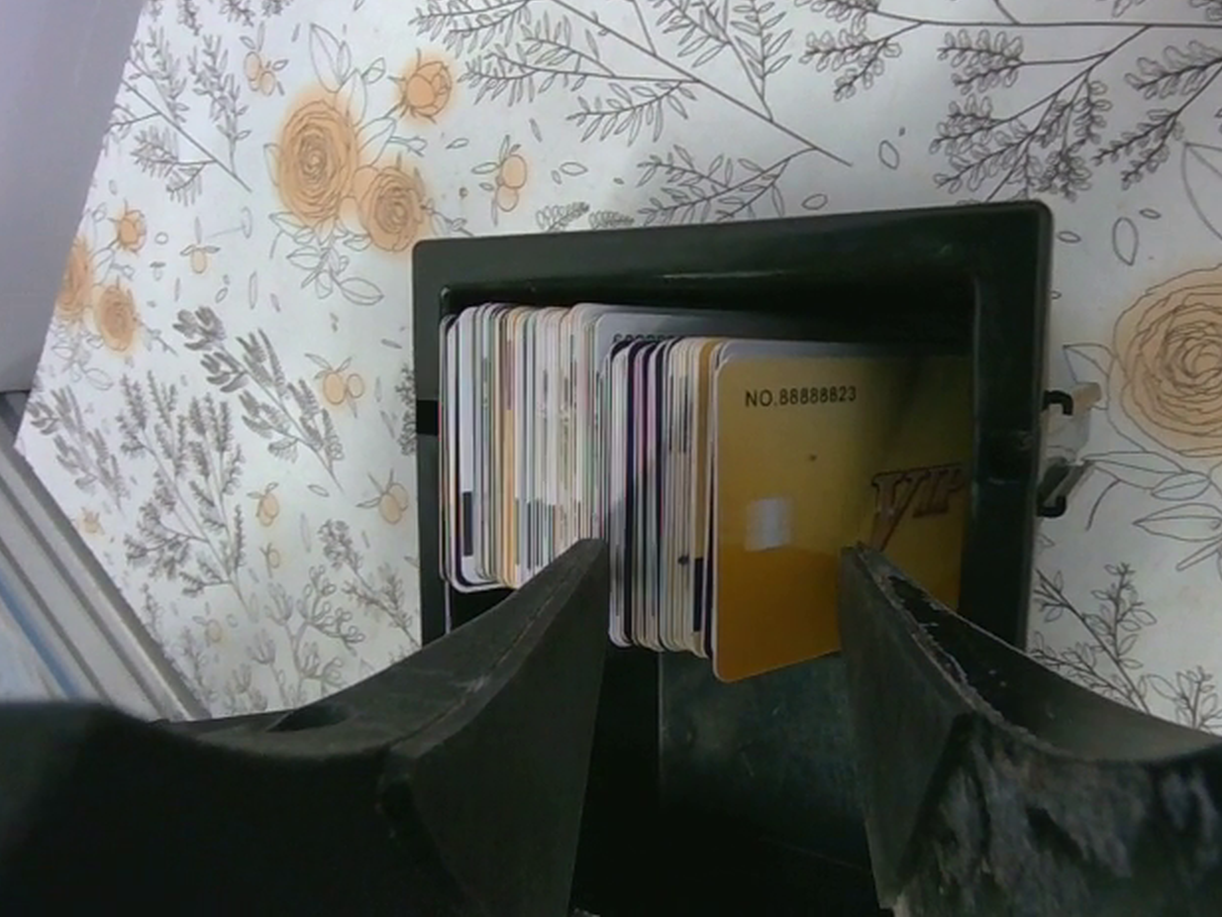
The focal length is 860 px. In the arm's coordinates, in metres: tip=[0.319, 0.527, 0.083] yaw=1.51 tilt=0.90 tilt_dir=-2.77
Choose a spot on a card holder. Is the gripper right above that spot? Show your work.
Card holder: pixel (937, 274)
Where the gripper would land: (722, 556)
Gap right in the image ~ 0.037 m
Gap up in the image ~ 0.046 m
Image right, in the arm's axes = (cos(yaw), sin(yaw)) = (cos(1.51), sin(1.51)) = (0.061, 0.998)
Image up, in the arm's axes = (-sin(yaw), cos(yaw)) = (-0.998, 0.061)
Move = gap right * image right + gap up * image up = 0.037 * (0.061, 0.998) + 0.046 * (-0.998, 0.061) = (-0.044, 0.040) m
New position = tip + move = (0.319, 0.527) + (-0.044, 0.040) = (0.275, 0.567) m
Distance to move = sqrt((-0.044)**2 + 0.040**2) = 0.059 m
Lined up (within 0.02 m)? 0.059 >= 0.02, so no
